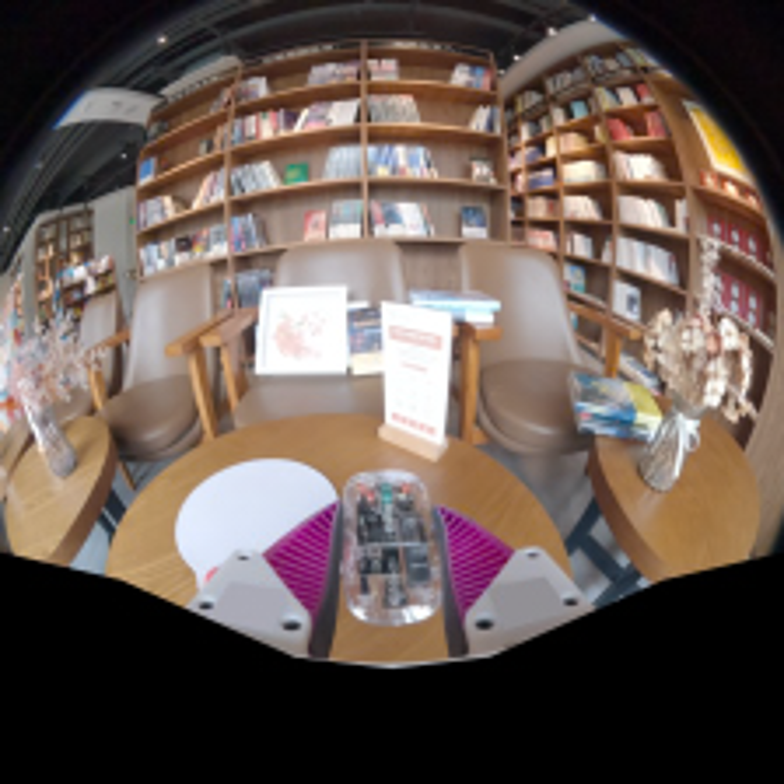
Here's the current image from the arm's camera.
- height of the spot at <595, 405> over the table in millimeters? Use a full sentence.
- Relative to the table, the height of the spot at <595, 405> is 45 mm.
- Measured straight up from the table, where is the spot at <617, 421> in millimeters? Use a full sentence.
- The spot at <617, 421> is 28 mm above the table.
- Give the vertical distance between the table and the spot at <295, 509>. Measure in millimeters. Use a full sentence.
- The spot at <295, 509> is 0 mm above the table.
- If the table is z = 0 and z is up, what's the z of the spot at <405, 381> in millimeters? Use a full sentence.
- The spot at <405, 381> is 107 mm above the table.
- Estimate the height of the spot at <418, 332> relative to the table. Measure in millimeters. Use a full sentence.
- Measured up from the table, the spot at <418, 332> is at 184 mm.
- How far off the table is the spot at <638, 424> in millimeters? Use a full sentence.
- The spot at <638, 424> is 27 mm above the table.
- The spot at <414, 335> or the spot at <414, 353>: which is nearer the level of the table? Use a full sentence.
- The one that's lower is the spot at <414, 353>.
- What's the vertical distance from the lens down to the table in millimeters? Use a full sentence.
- The lens's height over the table is 312 mm.
